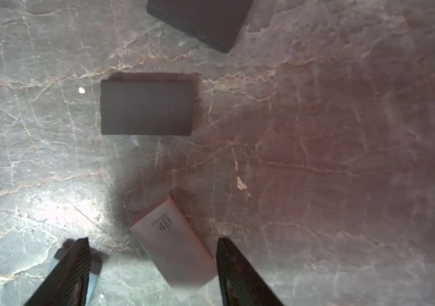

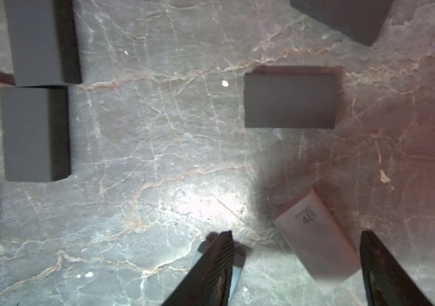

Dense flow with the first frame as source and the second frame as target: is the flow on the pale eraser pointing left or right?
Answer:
right
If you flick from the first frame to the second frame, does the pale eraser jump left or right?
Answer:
right
